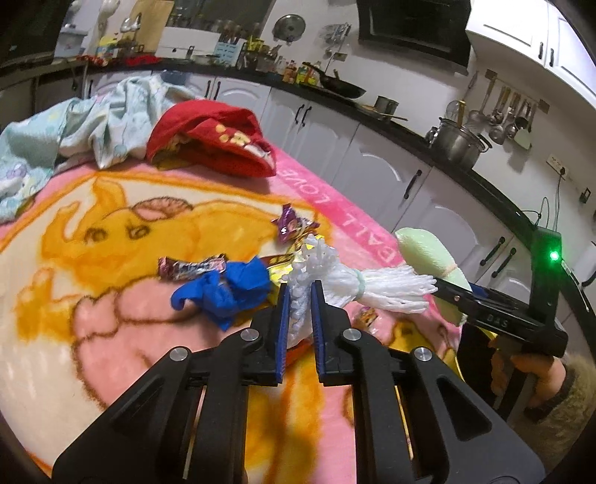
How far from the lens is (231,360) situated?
63 mm

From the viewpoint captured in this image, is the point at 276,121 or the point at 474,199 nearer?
the point at 474,199

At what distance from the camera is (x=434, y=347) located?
0.229 metres

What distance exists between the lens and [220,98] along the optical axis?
1213 millimetres

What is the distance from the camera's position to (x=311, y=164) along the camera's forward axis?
1.195 m

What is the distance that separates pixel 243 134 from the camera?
32.7 cm

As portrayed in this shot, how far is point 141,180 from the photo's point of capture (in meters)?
0.280

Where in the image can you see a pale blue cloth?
(86, 126)

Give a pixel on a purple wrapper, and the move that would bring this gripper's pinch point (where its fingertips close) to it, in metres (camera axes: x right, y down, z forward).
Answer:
(291, 225), offset (-0.008, -0.049, 0.152)

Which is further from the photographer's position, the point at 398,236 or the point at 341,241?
the point at 341,241

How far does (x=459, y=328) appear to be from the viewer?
27.5cm

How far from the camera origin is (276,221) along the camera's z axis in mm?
319

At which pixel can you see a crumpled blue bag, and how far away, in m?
(224, 294), 0.145 m

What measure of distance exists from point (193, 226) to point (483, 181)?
1.346 m

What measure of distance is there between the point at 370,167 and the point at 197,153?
751mm

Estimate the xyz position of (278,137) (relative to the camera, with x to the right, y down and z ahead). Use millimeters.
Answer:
(-127, -643, 1386)

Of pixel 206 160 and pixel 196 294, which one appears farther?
pixel 206 160

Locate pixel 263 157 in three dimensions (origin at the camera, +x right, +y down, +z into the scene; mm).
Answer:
(-53, -123, 337)

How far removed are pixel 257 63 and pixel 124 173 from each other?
183.1cm

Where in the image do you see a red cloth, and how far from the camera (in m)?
(212, 143), 0.311 m

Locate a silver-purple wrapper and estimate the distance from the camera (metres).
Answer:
(192, 264), 0.193 metres

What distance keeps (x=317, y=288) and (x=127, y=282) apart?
0.173m
